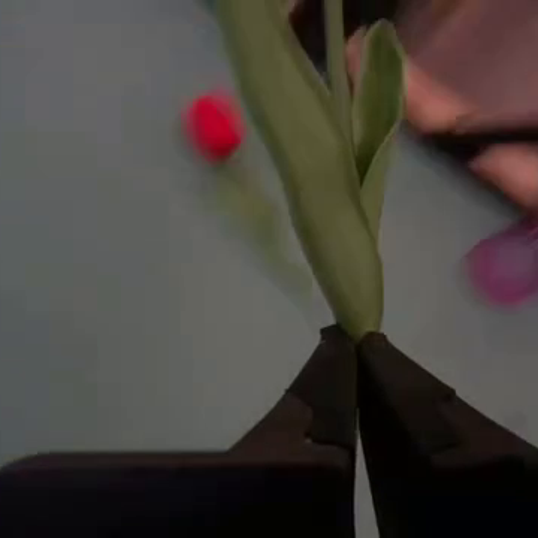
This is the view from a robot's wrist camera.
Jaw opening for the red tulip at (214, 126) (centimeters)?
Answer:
Approx. 3.9 cm.
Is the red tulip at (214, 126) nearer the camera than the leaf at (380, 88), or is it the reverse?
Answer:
The leaf.
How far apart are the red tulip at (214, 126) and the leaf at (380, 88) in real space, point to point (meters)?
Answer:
Approx. 0.253 m.
